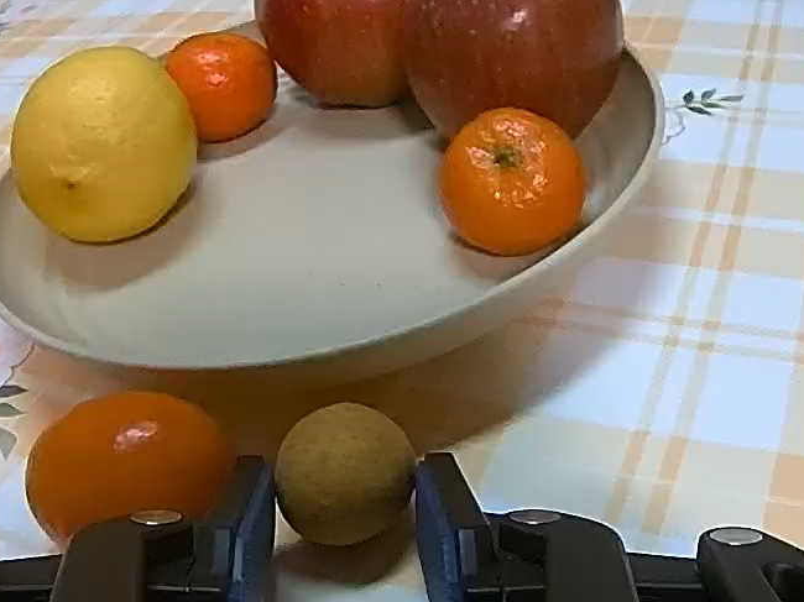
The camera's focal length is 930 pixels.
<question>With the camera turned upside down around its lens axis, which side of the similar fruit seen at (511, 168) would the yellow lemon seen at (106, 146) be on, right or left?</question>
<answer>right</answer>
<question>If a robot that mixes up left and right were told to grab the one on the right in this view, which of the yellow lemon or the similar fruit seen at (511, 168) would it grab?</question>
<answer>the yellow lemon</answer>
